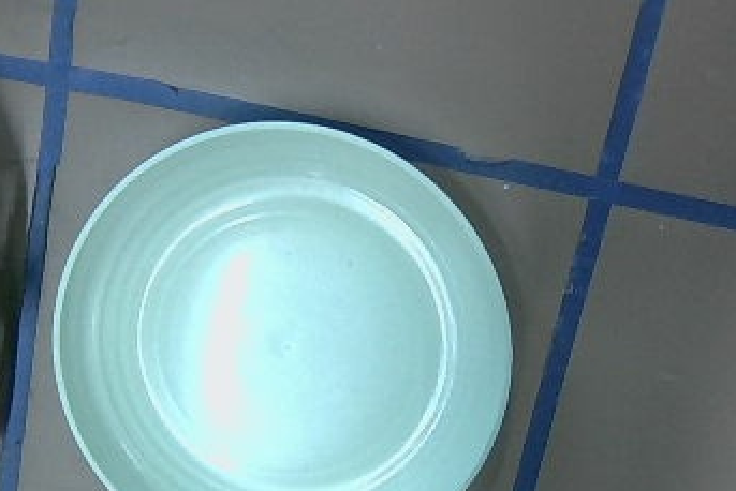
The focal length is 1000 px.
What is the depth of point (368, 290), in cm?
43.7
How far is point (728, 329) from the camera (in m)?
0.438
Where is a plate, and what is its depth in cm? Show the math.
Position in the image: (284, 322)
Edge pixels: (54, 348), (509, 348)
Span in pixels = 509 - 54 = 455 px
Actual span: about 19.5 cm
Distance from the camera = focal length * actual span / span in pixels = 1000 * 19.5 / 455 = 42.9 cm
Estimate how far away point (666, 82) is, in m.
0.415
